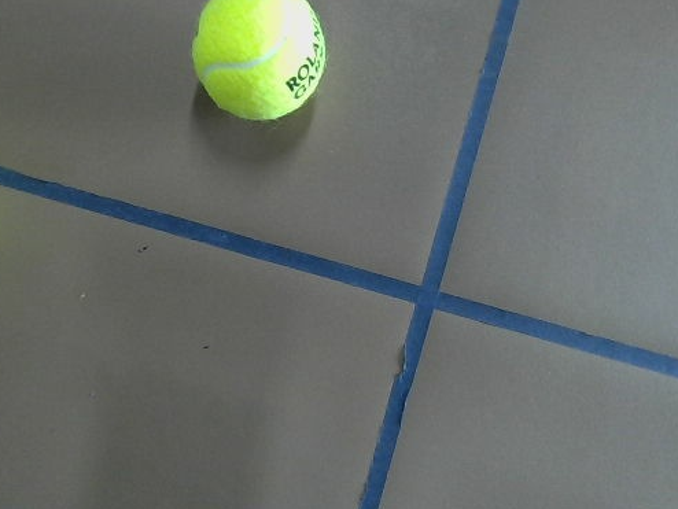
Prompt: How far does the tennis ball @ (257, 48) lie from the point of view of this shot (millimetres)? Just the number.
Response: 294

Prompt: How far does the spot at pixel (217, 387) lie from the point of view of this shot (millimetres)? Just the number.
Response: 348

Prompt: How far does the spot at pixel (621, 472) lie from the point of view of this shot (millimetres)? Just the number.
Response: 352

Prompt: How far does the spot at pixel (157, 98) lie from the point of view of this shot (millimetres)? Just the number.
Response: 356

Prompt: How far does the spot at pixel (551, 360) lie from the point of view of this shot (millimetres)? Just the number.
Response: 354

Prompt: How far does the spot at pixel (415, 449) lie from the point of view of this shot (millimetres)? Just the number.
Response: 349

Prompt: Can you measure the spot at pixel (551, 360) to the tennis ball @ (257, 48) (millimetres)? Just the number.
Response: 226

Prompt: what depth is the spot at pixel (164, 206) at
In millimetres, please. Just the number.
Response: 352

